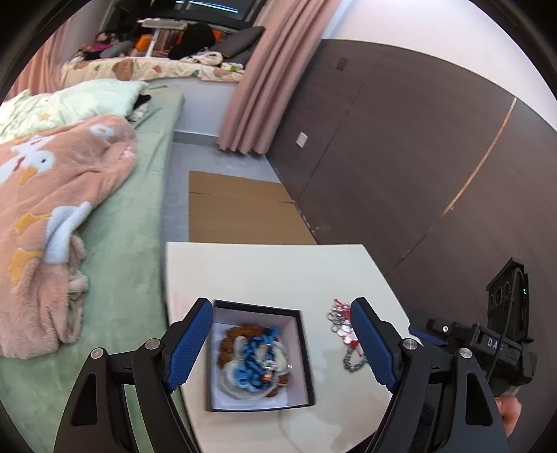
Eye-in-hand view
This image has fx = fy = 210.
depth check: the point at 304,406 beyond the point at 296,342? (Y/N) N
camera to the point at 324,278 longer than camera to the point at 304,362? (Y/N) Y
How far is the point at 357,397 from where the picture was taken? It's 23.6 centimetres away.
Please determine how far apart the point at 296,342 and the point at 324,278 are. They're about 17.7 centimetres apart.
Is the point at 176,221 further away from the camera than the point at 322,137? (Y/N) N
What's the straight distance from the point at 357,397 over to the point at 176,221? It comes to 96.1 centimetres.
